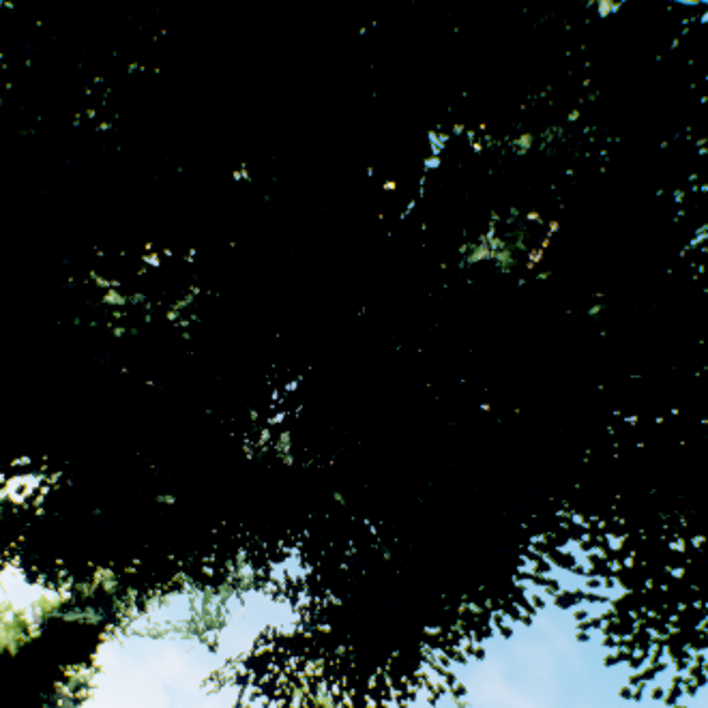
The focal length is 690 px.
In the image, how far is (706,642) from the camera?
12723 mm

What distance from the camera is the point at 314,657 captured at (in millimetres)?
18777

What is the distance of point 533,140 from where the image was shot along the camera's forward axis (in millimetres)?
16313

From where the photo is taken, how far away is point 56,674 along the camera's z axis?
40.2 metres

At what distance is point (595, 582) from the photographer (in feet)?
46.5

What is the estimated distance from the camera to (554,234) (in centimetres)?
1612
